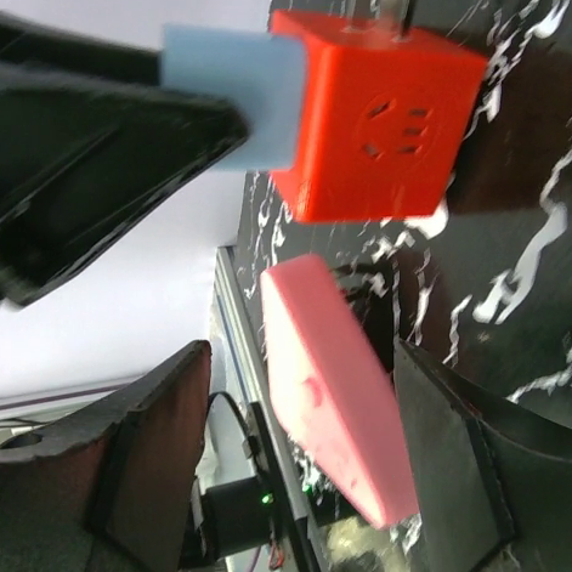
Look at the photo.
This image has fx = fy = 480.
Once the photo is flipped left to right, which side of the frame holds the orange cube socket, right or left?
1) right
2) left
2) left
To look directly at the orange cube socket, should a person sharing the camera's viewpoint turn left or right?
1) left
2) right
2) right
